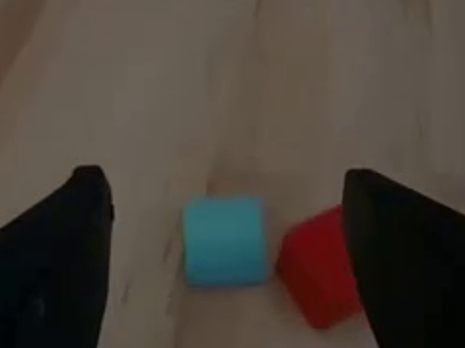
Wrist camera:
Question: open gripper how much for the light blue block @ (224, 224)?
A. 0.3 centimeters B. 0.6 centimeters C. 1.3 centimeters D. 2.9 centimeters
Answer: D. 2.9 centimeters

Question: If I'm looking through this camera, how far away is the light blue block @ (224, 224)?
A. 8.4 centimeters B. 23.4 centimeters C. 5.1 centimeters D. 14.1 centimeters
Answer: B. 23.4 centimeters

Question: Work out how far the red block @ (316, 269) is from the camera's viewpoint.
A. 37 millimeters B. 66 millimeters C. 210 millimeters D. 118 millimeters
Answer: C. 210 millimeters

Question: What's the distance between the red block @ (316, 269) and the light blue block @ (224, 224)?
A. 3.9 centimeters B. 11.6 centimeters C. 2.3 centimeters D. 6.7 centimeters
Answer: A. 3.9 centimeters

